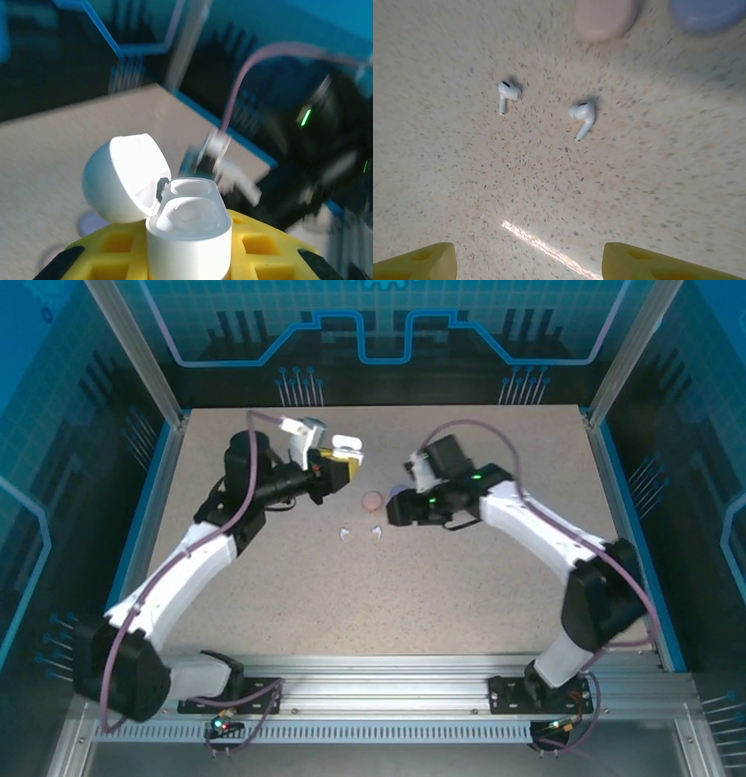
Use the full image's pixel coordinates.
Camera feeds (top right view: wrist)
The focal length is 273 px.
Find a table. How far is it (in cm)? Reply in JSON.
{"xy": [406, 180], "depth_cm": 34.3}
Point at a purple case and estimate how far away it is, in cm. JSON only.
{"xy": [708, 6], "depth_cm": 17.3}
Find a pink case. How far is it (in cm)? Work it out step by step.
Location: (606, 11)
Edge pixels: (574, 14), (636, 14)
Apparent span = 636 − 574 = 62 px
True span ≈ 4.7 cm
Distance from the camera = focal length × true span ÷ apparent span = 273 × 4.7 ÷ 62 = 20.7 cm
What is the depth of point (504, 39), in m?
0.270
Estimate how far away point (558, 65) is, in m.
0.243
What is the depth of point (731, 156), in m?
0.185
